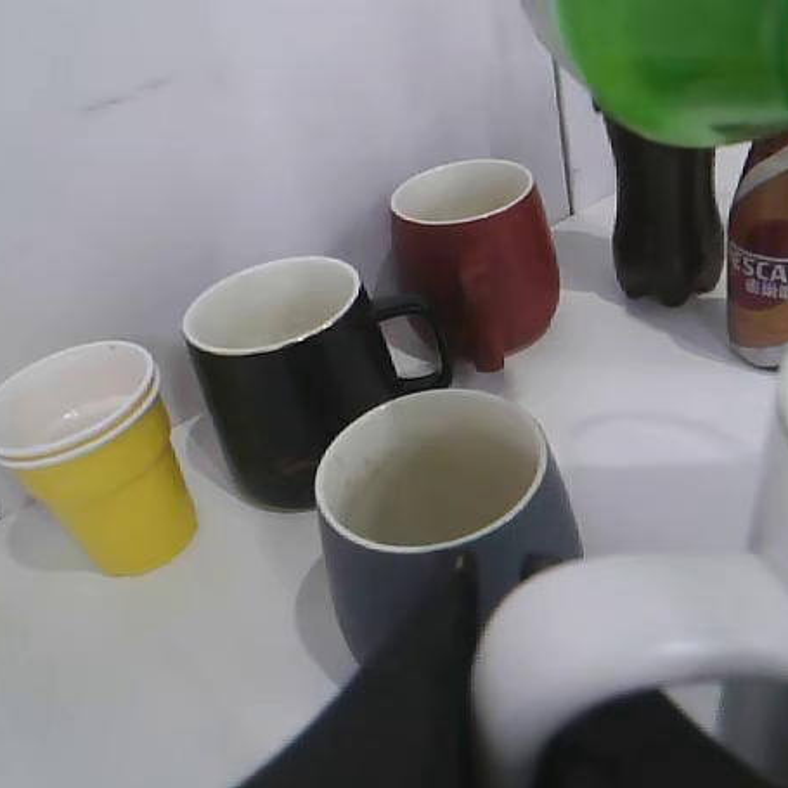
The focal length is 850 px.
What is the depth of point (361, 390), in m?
0.38
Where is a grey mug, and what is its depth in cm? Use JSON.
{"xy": [442, 501], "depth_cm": 32.4}
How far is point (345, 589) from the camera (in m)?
0.28
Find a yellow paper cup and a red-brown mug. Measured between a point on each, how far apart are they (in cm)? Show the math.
Yellow paper cup: pixel (94, 466), depth ≈ 33.8 cm
Red-brown mug: pixel (478, 243), depth ≈ 43.1 cm
Difference in the image plane ≈ 18.4 cm
Depth difference = 43.1 - 33.8 = 9.3 cm
Distance = √(difference in the image plane² + depth difference²) = √(18.4² + 9.3²) = 20.6 cm
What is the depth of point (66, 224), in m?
0.40
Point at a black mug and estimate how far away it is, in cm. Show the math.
Pixel: (286, 373)
Opposite edges: (216, 435), (372, 297)
Size in pixels = √((372 - 216)² + (435 - 297)²) = 208 px
Physical size ≈ 9.5 cm
Depth = focal length · physical size / size in pixels = 850 · 9.5 / 208 = 38.8 cm
